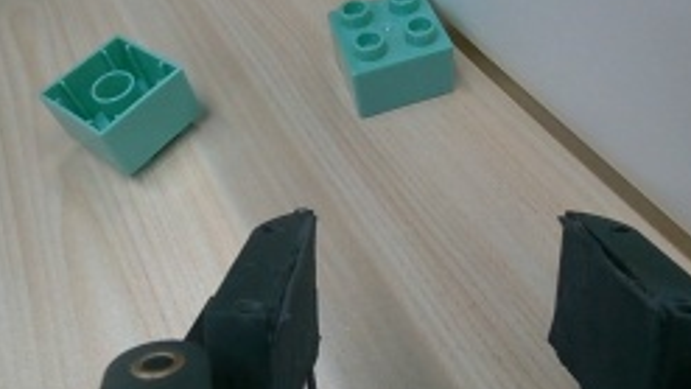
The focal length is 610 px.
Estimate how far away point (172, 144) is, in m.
0.194
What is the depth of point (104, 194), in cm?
18.5
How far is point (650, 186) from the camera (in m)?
0.150
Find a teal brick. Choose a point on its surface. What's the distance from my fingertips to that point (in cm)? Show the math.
Where the fingertips would meet: pixel (433, 253), depth ≈ 11.2 cm
Teal brick: pixel (124, 104), depth ≈ 17.9 cm
Ahead = object depth - fingertip depth = 17.9 - 11.2 = 6.7 cm
Right of the fingertips ≈ -8.6 cm
Down from the fingertips ≈ -4.0 cm
Distance = sqrt(ahead^2 + right^2 + down^2) = sqrt(6.7^2 + (-8.6)^2 + (-4.0)^2) = 11.6 cm
